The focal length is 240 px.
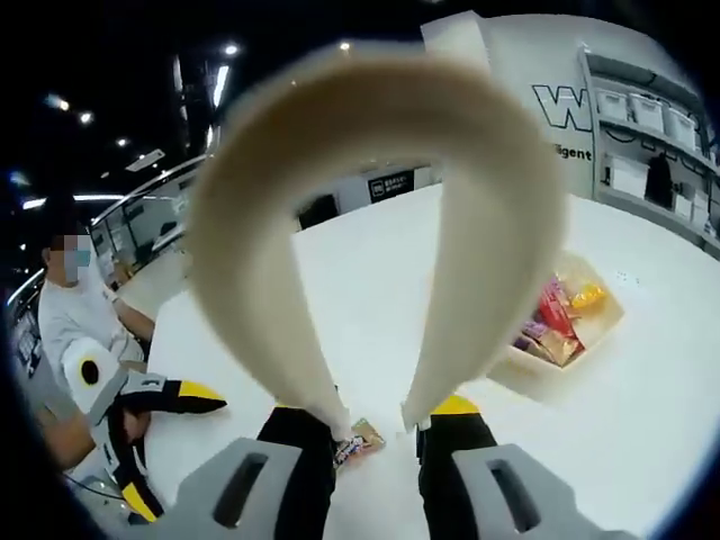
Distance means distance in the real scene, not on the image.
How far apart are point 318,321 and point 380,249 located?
198 millimetres

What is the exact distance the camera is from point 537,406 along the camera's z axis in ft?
0.430

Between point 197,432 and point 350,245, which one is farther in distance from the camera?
point 350,245

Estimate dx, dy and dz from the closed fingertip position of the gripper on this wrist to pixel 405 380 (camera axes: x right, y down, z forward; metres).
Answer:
(0.017, 0.030, 0.058)

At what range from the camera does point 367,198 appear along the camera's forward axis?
6.734ft

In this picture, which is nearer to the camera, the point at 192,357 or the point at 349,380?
the point at 349,380

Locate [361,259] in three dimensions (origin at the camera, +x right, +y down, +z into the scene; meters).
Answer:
(-0.018, -0.035, 0.399)

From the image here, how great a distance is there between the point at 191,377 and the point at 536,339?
0.355 metres

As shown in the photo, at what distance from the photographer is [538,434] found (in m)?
0.111

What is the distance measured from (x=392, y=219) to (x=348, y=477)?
528mm

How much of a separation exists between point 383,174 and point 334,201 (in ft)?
1.939

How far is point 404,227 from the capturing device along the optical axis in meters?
0.500

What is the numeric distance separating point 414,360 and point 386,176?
6.855 ft

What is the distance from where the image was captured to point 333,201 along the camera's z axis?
231.8cm

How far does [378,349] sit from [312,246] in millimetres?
333

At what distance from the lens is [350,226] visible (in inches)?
22.39

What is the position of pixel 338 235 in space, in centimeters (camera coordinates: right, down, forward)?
(-7.7, -10.0, 52.7)

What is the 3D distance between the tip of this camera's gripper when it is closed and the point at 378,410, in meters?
0.059

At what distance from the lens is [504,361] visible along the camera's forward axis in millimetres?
177

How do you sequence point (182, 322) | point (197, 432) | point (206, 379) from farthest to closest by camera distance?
point (182, 322)
point (206, 379)
point (197, 432)

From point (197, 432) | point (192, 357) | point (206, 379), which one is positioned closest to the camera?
point (197, 432)

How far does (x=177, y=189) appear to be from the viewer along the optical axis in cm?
341.4

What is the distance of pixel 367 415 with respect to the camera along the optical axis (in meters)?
0.161

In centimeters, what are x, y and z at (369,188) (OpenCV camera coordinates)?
(-2.3, -80.8, 199.0)

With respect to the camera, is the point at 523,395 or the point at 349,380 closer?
the point at 523,395

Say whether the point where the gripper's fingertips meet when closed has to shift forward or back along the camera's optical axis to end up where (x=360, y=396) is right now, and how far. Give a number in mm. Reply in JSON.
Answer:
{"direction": "forward", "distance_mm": 50}

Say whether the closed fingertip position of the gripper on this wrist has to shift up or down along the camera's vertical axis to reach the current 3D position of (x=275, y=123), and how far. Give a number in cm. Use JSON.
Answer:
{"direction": "up", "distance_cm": 7.8}
